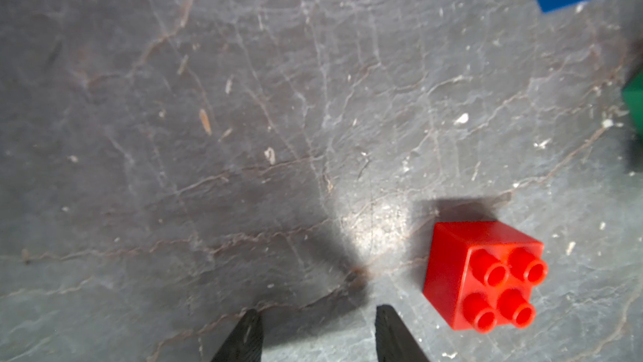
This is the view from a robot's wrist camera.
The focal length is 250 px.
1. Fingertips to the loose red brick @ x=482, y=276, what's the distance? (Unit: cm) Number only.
5.9
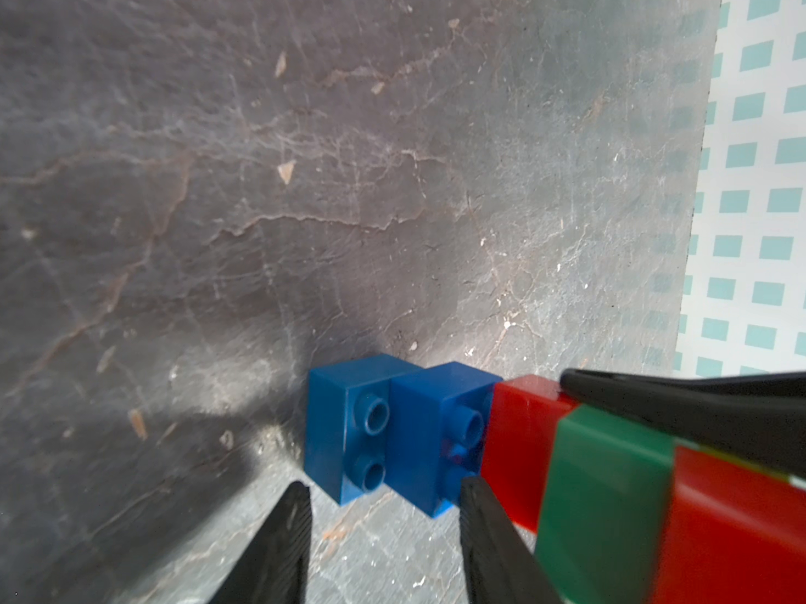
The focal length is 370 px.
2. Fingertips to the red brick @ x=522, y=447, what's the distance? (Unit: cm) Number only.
3.9
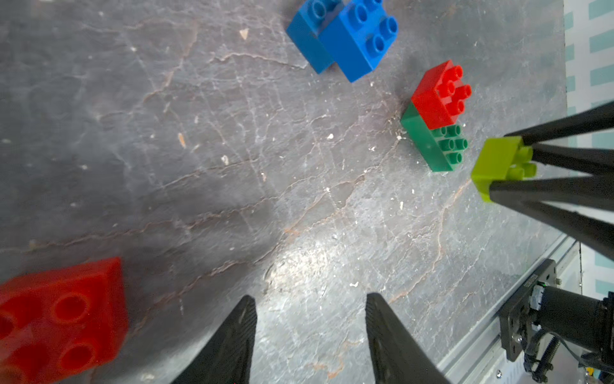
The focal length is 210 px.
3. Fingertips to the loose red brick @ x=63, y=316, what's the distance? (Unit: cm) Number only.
8.5
